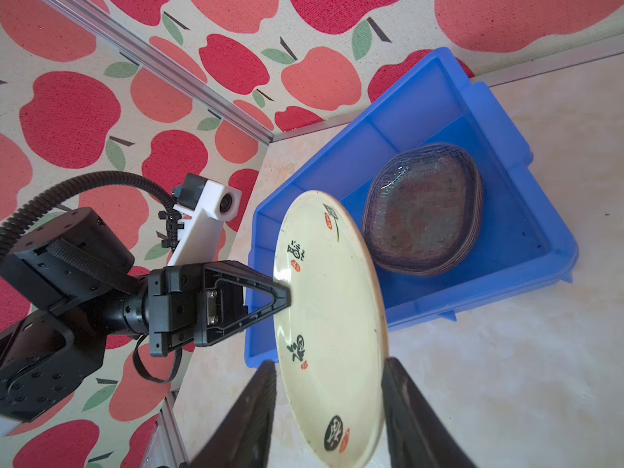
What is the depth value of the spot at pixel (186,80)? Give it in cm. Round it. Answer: roughly 66 cm
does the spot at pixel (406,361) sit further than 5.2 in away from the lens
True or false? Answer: true
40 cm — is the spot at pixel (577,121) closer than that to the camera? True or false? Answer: true
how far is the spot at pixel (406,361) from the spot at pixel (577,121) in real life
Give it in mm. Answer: roughly 289 mm
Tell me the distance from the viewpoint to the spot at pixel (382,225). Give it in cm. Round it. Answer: roughly 34 cm
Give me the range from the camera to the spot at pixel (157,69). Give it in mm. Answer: roughly 632 mm
